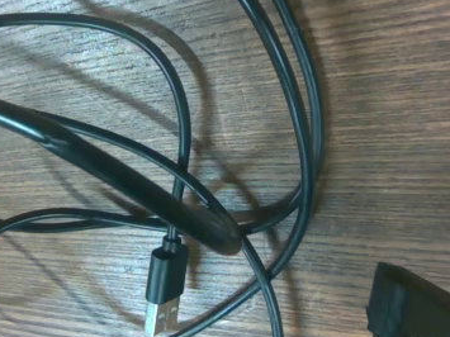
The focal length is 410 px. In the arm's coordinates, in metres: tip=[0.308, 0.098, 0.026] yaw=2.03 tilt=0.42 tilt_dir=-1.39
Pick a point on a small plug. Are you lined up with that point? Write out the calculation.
Small plug: at (170, 255)
Spot straight below the gripper: (231, 210)
Gap right in the picture: about -0.016 m
Gap up in the picture: about -0.013 m
Picture right, in the arm's axes = (cos(yaw), sin(yaw)) = (cos(2.03), sin(2.03)) = (-0.443, 0.896)
Picture up, in the arm's axes = (-sin(yaw), cos(yaw)) = (-0.896, -0.443)
Move = gap right * picture right + gap up * picture up = -0.016 * (-0.443, 0.896) + (-0.013) * (-0.896, -0.443) = (0.019, -0.009) m
Goal = tip + move = (0.308, 0.098) + (0.019, -0.009) = (0.327, 0.089) m
Length of the move = sqrt(0.019^2 + (-0.009)^2) = 0.021 m
Lined up (within 0.02 m)? 0.021 >= 0.02, so no
